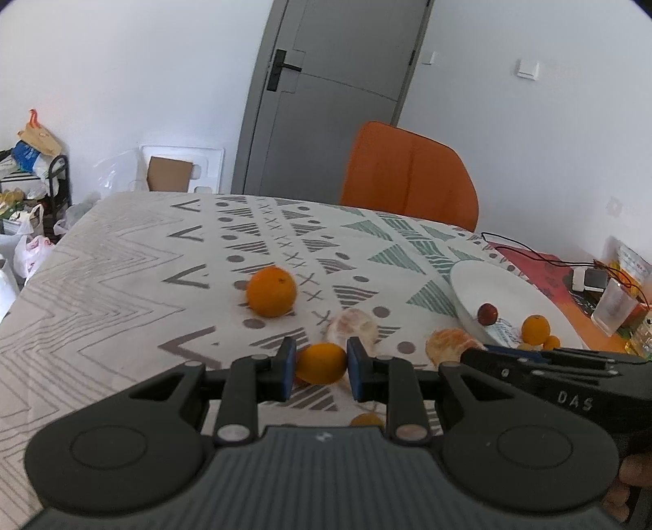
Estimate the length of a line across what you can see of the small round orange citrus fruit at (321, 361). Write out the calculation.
True span ≈ 1.9 cm
Endpoints: (321, 343), (321, 384)
Span in the image = 384 - 343 = 41 px
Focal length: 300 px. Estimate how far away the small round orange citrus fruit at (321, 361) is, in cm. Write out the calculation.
Distance from the camera = focal length · true span / span in the image = 300 · 1.9 / 41 = 13.9 cm
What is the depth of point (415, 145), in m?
0.810
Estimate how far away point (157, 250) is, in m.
0.278
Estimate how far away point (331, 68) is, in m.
1.355
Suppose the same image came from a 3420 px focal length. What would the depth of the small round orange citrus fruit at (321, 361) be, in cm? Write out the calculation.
Distance from the camera = focal length · true span / span in the image = 3420 · 1.9 / 41 = 158.5 cm
